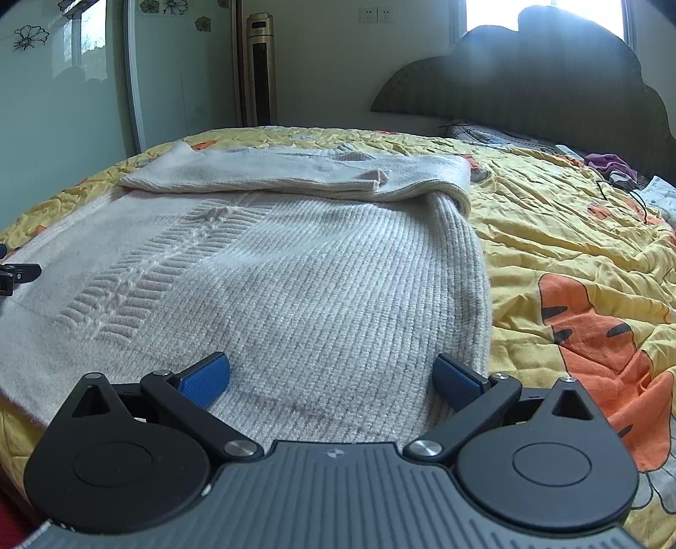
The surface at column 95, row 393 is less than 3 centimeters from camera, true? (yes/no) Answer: No
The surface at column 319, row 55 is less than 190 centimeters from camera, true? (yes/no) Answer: Yes
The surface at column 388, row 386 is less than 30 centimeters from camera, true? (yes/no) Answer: Yes
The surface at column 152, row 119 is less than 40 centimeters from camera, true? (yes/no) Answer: No
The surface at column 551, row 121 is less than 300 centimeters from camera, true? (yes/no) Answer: Yes
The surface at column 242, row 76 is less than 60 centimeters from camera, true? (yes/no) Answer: No
